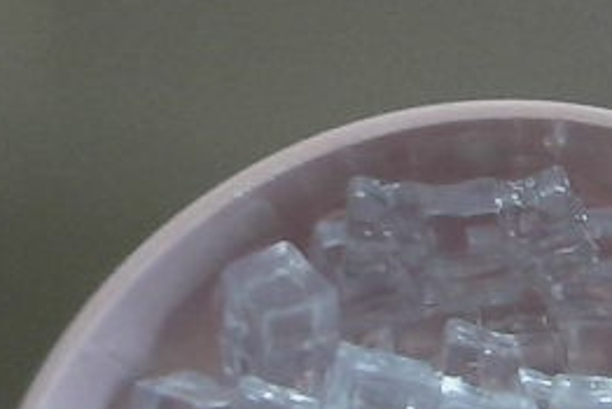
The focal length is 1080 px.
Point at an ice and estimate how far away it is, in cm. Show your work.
Position in the image: (281, 316)
Opposite edges: (279, 244), (279, 384)
Span in the image = 384 − 244 = 140 px
True span ≈ 3.2 cm
Depth = focal length × true span ÷ span in the image = 1080 × 3.2 ÷ 140 = 24.7 cm
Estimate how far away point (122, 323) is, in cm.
21.5
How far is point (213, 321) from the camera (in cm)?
25.5
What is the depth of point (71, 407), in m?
0.214
